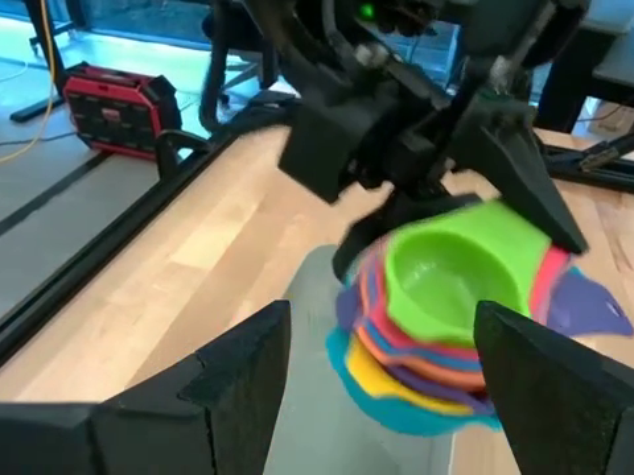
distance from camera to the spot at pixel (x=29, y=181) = 2030 mm
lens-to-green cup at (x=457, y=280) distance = 173 mm
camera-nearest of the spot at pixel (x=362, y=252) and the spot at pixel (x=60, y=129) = the spot at pixel (x=362, y=252)
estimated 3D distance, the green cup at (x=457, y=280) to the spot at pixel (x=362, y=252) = 81 mm
